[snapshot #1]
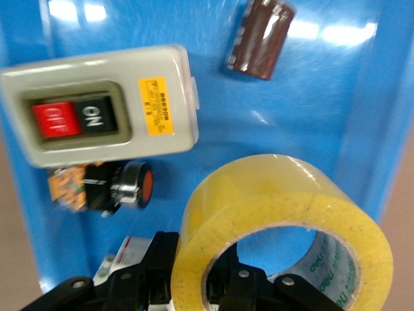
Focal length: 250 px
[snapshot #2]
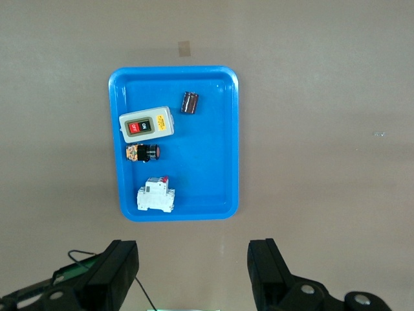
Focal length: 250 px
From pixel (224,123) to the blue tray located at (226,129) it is 1.5 centimeters.
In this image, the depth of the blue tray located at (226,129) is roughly 55.1 centimeters.
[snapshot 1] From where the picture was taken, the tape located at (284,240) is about 22.6 centimeters away.
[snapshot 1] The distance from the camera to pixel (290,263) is 23.5 centimeters.
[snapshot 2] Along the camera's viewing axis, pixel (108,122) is 54.5 centimeters out.
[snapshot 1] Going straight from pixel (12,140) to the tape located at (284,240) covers 22.3 centimeters.
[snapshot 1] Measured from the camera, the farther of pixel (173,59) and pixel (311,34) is pixel (311,34).
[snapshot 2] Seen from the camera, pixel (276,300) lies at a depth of 11.6 centimeters.
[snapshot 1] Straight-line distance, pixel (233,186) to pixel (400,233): 20.5 centimeters.
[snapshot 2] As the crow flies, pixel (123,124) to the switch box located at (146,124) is 4.4 centimeters.
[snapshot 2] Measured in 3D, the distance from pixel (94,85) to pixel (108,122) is 8.1 centimeters.
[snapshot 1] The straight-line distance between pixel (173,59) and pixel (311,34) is 9.9 centimeters.
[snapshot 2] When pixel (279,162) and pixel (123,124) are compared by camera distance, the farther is pixel (279,162).
